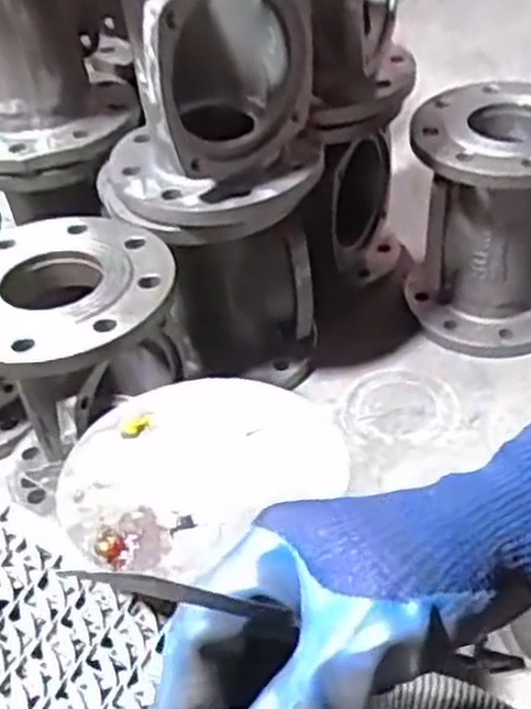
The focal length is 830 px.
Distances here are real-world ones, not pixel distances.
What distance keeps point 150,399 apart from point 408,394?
411mm

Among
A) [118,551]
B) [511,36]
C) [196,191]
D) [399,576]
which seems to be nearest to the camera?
[399,576]

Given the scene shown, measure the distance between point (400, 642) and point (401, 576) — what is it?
0.020 m

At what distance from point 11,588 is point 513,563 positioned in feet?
1.121

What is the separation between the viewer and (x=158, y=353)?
0.748 meters

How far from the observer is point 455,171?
797 mm

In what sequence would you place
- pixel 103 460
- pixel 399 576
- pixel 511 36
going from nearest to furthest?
pixel 399 576
pixel 103 460
pixel 511 36

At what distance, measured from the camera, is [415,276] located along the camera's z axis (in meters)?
1.010

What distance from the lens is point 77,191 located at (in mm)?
849

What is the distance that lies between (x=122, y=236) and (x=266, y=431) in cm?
29.6

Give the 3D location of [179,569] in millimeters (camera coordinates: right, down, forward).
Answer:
(-45, 115, 435)

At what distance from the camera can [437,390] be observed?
886 millimetres

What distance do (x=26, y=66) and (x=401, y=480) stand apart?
549mm

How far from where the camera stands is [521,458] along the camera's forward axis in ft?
0.893

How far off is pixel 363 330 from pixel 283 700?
79.1 centimetres

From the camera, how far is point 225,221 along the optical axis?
0.730 metres

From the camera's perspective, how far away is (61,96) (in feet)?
2.778

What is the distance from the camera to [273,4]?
713 mm

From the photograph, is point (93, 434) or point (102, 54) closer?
point (93, 434)

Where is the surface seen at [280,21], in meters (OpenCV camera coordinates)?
(0.015, -0.278, 0.738)

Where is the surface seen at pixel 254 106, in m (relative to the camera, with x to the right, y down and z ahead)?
(-0.008, -0.224, 0.792)

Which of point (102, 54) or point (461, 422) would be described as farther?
point (102, 54)

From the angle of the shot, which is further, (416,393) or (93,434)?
(416,393)
